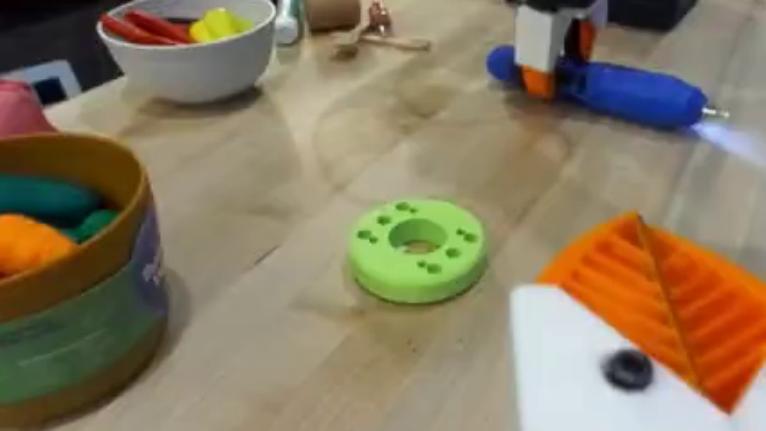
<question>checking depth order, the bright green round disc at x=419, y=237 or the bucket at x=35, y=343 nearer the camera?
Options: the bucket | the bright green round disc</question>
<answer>the bucket</answer>
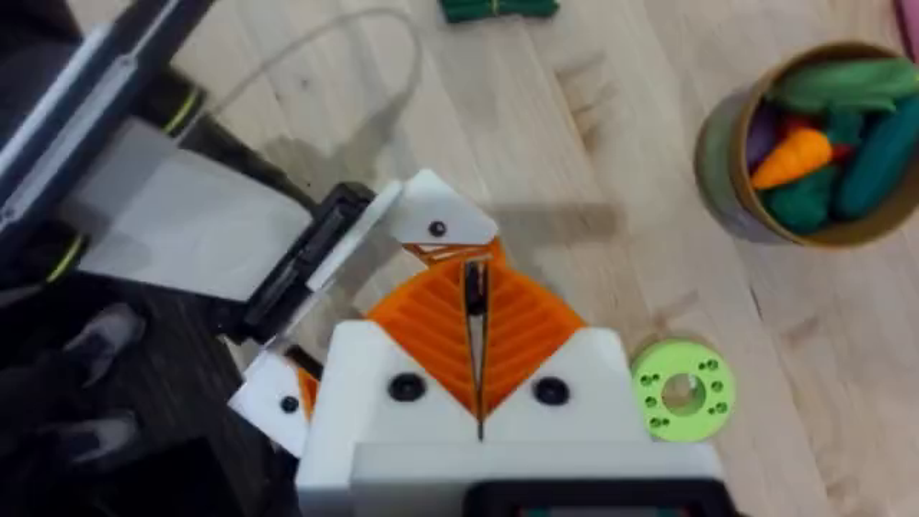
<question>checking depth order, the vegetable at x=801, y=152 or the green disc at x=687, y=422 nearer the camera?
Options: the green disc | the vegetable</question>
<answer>the vegetable</answer>
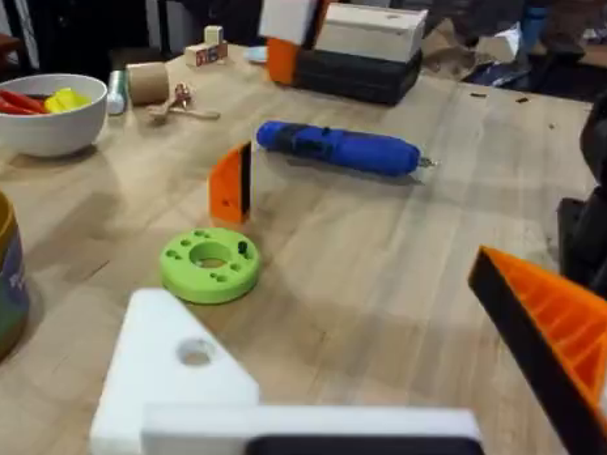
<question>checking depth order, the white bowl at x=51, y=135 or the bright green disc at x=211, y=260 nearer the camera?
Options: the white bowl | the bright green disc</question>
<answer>the bright green disc</answer>
